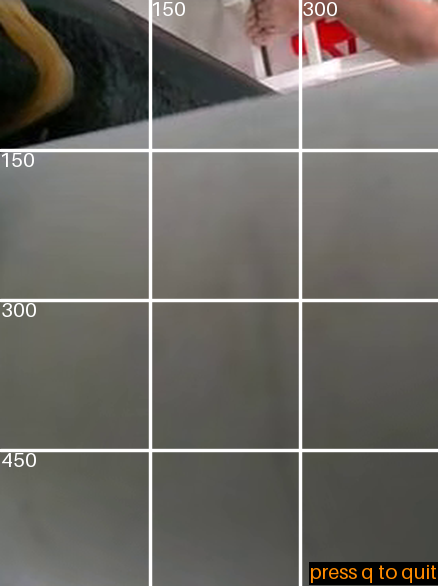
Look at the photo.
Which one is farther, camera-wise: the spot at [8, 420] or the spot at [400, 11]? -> the spot at [400, 11]
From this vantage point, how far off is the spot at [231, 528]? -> 5.5 centimeters
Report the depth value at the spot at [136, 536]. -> 6.1 centimeters
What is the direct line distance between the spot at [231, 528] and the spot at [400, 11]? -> 110.5 centimeters
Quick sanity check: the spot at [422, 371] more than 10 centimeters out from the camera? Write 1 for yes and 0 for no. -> 0
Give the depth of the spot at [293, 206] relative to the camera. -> 5.4 centimeters
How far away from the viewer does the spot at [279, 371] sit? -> 5.2 centimeters
